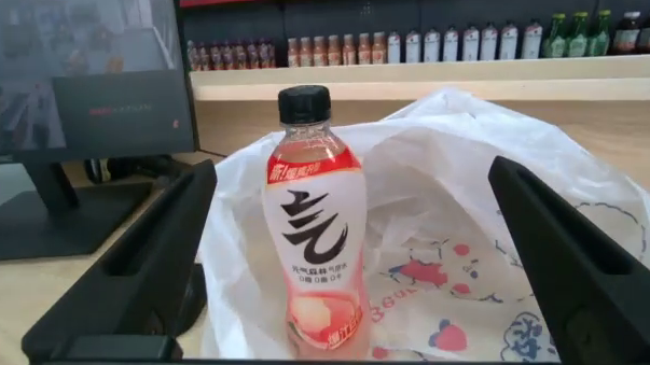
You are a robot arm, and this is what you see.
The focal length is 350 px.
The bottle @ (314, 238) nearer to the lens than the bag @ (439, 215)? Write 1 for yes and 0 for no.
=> 1
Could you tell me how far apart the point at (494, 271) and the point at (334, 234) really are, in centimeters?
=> 22.2
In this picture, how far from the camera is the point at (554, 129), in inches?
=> 10.6
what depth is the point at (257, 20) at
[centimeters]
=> 187.9
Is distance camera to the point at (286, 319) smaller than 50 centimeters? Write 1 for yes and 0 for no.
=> 1
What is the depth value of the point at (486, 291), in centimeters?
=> 33.2
